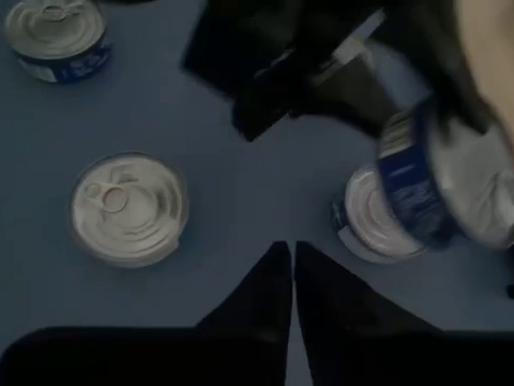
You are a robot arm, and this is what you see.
In the left-right direction, the blue-labelled tin @ (x=55, y=28) is displaced from the claw by nineteen centimetres left.
The fingertips would come level with the blue-labelled tin @ (x=55, y=28) after a forward move of twenty-three centimetres.
The tool-frame vertical offset from the gripper line to the blue-labelled tin @ (x=55, y=28) comes out to nine centimetres up.
